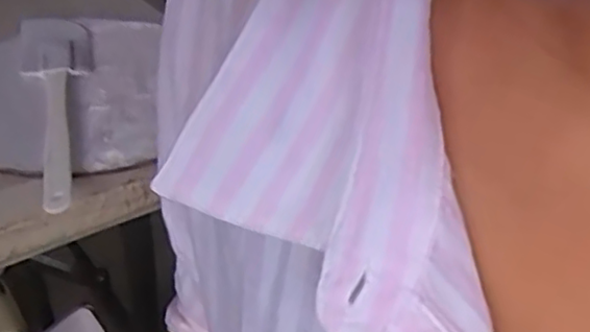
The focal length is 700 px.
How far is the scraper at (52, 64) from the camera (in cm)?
42.4
